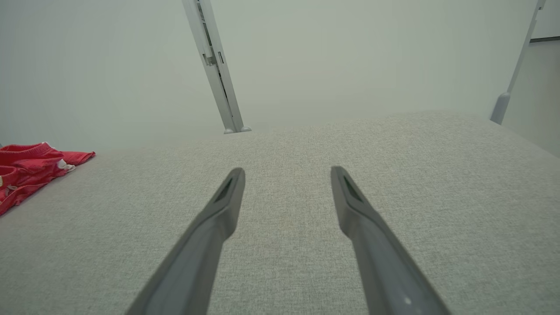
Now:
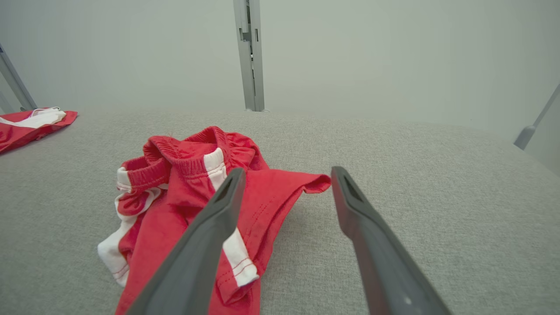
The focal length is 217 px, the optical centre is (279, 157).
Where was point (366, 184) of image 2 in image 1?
hidden
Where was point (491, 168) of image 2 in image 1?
[462, 150]
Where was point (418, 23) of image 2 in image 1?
[373, 17]
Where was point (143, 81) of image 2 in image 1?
[120, 122]
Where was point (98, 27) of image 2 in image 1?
[65, 78]
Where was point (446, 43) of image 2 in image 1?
[404, 31]
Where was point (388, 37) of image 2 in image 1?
[347, 36]
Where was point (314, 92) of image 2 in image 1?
[289, 101]
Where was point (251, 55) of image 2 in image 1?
[220, 77]
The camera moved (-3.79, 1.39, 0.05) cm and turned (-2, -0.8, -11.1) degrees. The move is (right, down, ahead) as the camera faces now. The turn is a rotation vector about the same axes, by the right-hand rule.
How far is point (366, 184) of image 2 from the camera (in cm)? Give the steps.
Same point in image 1: hidden, so can't triangulate
Depth ≈ 26.0 cm
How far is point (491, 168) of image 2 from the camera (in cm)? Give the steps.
Same point in image 1: (462, 150)
Lens distortion: too large to triangulate
Depth ≈ 29.5 cm
